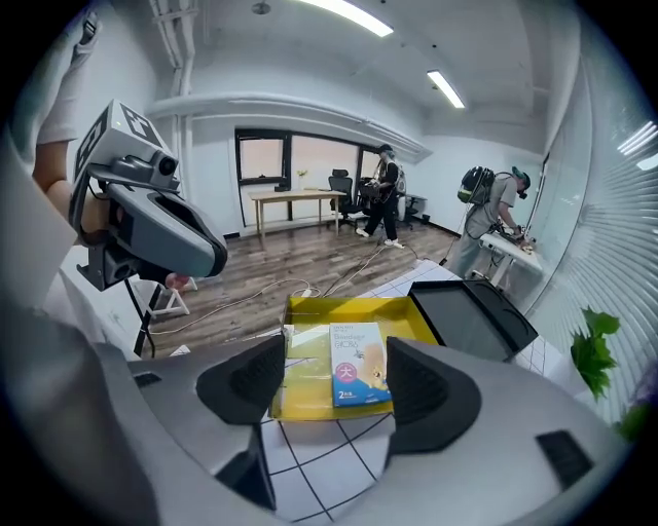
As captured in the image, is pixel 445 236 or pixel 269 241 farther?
pixel 445 236

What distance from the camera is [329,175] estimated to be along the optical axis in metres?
3.140

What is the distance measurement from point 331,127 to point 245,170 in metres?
1.788

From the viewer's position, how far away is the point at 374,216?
263.1 cm

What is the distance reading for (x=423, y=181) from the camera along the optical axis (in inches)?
144.45

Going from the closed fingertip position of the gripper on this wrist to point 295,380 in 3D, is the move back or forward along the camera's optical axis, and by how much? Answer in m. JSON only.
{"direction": "forward", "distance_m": 0.088}

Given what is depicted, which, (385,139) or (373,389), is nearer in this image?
(373,389)

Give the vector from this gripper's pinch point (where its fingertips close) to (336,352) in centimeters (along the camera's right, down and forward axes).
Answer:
(1.5, 8.4, 11.3)

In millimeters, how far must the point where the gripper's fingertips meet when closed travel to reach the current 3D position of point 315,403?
151

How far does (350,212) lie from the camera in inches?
114.47

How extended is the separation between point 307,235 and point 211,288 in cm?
174.2

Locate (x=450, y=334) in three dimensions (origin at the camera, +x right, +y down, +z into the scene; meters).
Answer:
(0.197, 0.117, 0.207)

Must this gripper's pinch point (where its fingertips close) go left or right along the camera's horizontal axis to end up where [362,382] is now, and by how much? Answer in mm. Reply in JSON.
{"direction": "right", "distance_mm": 49}

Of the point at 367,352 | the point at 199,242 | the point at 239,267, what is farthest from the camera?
the point at 239,267

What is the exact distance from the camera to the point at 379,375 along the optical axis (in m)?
0.190

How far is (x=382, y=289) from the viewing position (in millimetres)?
395

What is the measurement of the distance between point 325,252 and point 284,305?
1102 mm

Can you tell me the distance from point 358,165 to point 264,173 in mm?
2182

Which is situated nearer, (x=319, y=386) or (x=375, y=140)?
(x=319, y=386)

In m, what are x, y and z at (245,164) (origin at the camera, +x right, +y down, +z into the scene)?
(-1.525, -1.750, 2.270)

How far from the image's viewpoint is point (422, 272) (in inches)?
18.67

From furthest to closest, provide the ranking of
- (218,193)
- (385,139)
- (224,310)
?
(385,139)
(218,193)
(224,310)

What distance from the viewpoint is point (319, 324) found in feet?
0.942

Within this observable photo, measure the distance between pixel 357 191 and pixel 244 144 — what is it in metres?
2.622

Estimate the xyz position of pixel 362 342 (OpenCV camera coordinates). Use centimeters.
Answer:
(5.1, 13.0, 23.7)

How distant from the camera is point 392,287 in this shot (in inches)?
15.79

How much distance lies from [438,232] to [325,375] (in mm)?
4359
